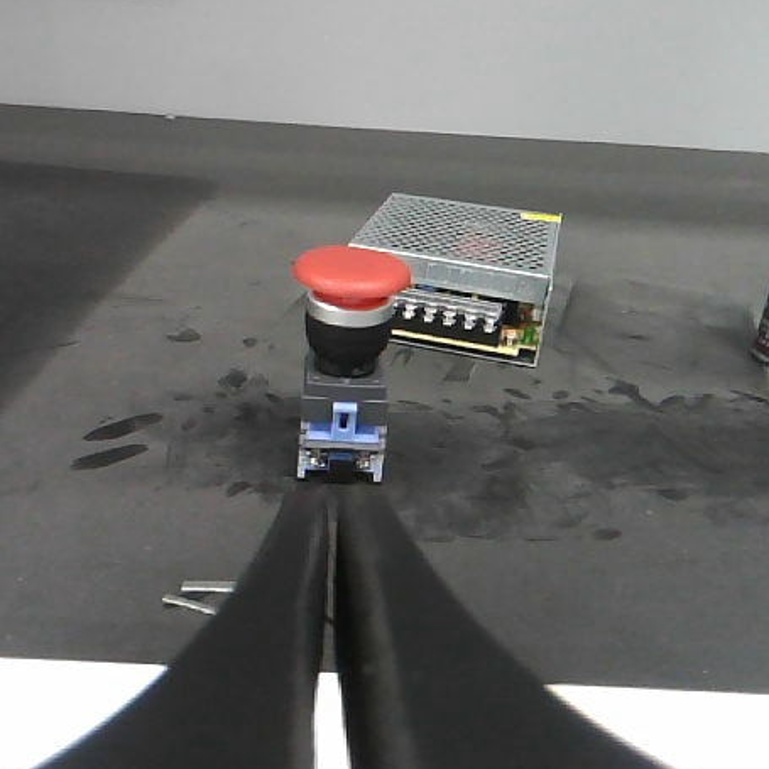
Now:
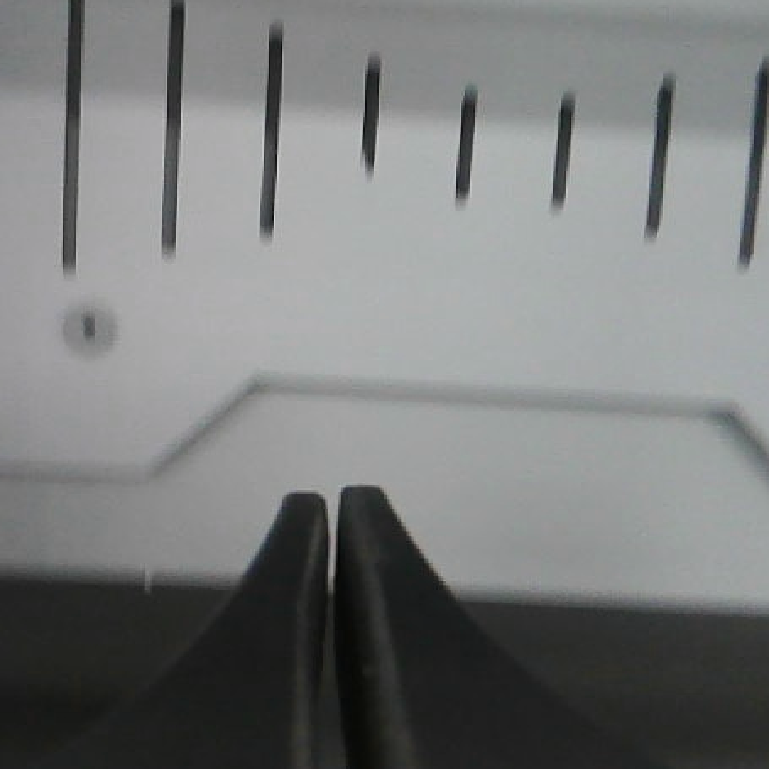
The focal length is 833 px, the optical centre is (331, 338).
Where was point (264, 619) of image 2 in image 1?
on the gripper
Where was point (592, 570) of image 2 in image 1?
[648, 108]
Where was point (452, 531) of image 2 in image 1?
[499, 61]
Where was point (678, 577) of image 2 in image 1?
[741, 116]
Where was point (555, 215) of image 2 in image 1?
out of view
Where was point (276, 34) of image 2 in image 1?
out of view
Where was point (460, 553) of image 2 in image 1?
[506, 87]
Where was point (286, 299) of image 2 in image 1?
out of view
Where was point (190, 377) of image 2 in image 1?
out of view
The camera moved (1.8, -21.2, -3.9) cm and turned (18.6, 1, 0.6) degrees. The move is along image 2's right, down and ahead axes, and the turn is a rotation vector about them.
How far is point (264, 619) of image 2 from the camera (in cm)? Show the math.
In image 1: it moves with the camera, so can't triangulate
Estimated depth ≈ 11.3 cm
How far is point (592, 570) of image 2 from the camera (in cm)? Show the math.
In image 1: (648, 108)
Lens distortion: small
Without the rotation = (648, 108) rotated by (-18.6, -1, -0.6) degrees = (620, 382)
Disparity in y = 382 − 570 = -188 px
Pixels from centre = 382 − 338 = 44 px
Depth = (focal length × move down − pixels from centre × move ahead) ÷ disparity = (833 × (-21.2) − 44 × (-3.9)) ÷ (-188) = (-17659.6 − (-171.6)) ÷ (-188) = -17488 ÷ (-188) = 93.0 cm
